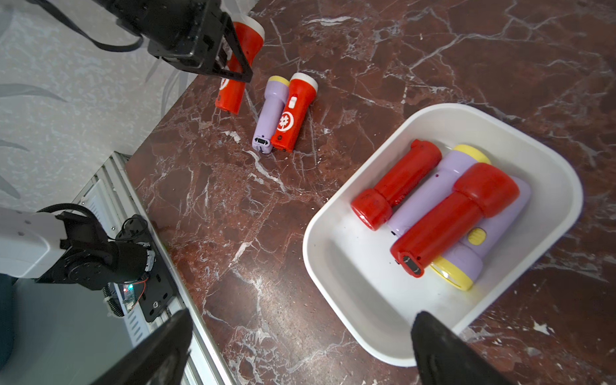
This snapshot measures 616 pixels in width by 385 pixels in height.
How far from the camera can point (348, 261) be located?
30.1 centimetres

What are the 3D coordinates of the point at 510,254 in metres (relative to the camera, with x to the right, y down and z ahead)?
(0.191, 0.055, 0.218)

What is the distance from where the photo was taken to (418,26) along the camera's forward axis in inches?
14.57

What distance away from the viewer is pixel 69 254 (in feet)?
0.922

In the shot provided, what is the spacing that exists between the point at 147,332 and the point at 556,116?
65.3 cm

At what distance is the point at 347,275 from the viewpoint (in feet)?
0.968

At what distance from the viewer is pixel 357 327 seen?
22.8cm

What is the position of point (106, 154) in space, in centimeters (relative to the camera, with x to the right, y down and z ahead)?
(-51.5, -9.1, 54.9)

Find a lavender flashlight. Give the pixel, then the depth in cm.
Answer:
(272, 110), 37.8 cm

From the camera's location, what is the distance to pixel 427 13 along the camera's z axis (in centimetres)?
37.2

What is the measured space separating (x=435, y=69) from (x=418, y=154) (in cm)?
15.2

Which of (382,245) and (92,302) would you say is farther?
(92,302)

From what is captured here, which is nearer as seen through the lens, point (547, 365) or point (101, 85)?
point (547, 365)

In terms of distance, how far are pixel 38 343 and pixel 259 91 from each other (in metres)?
0.677

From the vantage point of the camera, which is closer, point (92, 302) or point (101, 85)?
point (92, 302)

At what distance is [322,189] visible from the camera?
0.345 m

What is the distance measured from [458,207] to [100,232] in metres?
0.481

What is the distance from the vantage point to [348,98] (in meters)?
0.375
